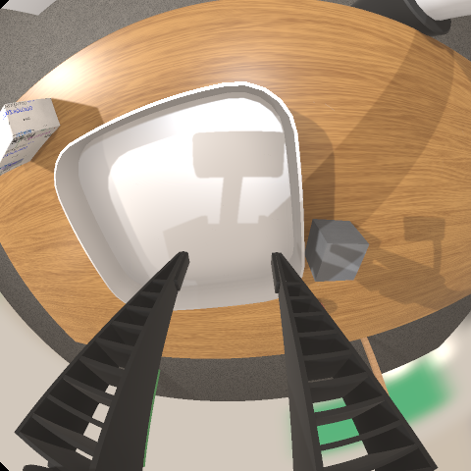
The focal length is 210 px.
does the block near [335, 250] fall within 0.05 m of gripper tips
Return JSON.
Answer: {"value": false}
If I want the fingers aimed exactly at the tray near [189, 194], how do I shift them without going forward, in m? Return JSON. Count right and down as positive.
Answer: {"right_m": -0.046, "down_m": -0.006}
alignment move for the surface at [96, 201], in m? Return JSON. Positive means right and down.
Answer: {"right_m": -0.161, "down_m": -0.007}
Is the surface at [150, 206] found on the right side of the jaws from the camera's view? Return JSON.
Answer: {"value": false}
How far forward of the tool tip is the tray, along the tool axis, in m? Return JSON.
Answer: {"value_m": 0.092}
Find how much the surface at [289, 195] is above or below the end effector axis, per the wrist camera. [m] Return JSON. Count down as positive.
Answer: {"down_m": -0.004}
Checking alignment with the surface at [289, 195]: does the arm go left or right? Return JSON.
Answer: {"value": "right"}
